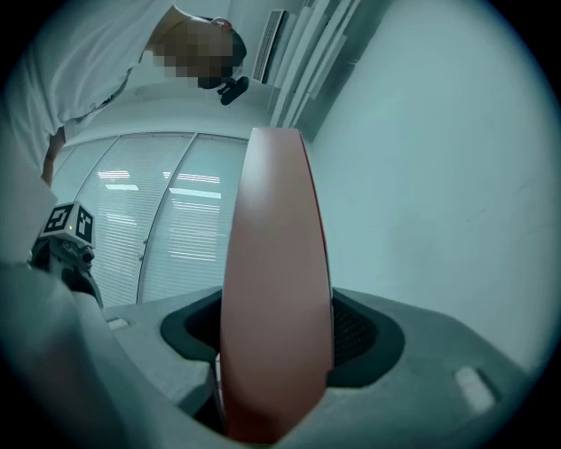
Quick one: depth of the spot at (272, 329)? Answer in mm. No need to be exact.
67

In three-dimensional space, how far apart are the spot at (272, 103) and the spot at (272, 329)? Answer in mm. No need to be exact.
2207

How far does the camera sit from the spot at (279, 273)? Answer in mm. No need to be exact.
84

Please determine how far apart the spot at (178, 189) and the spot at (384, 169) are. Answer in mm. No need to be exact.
1371

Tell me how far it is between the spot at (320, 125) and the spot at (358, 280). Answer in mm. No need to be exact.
1684

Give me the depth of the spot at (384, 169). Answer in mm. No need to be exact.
648

